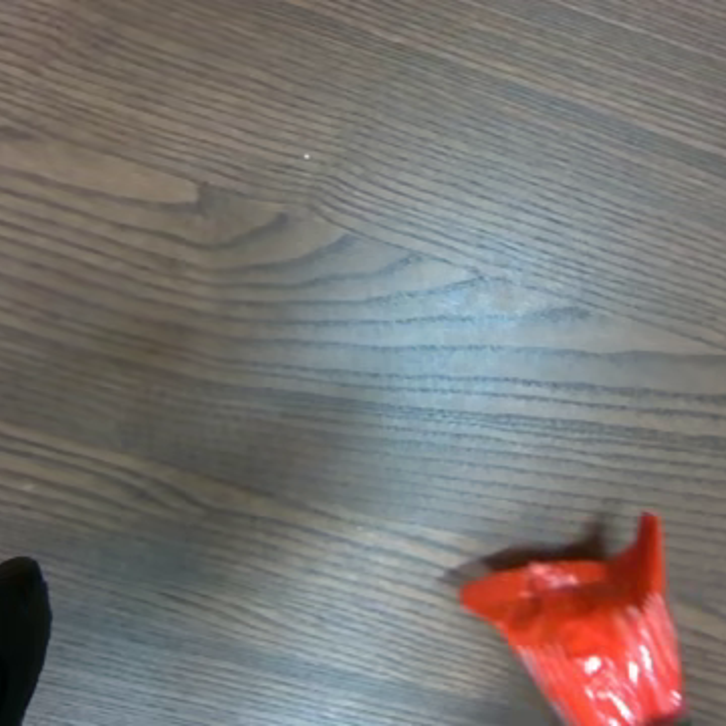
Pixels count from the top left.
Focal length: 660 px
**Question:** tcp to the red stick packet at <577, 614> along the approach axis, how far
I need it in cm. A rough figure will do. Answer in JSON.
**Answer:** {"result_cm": 14}

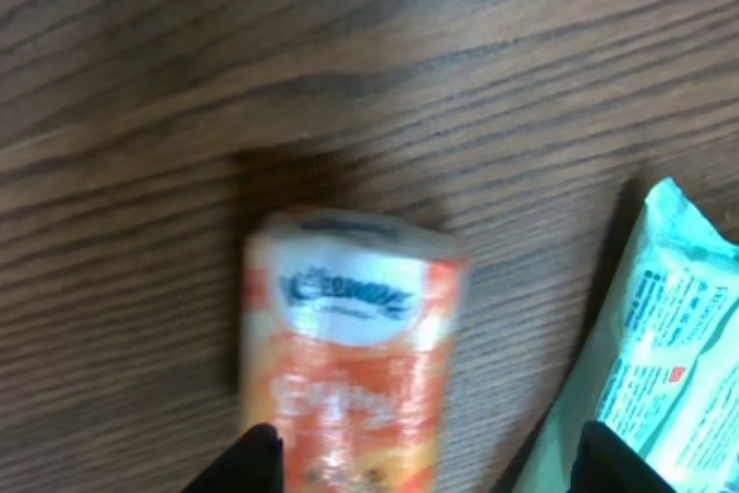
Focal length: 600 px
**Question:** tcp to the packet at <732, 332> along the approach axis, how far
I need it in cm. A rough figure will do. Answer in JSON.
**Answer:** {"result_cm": 6}

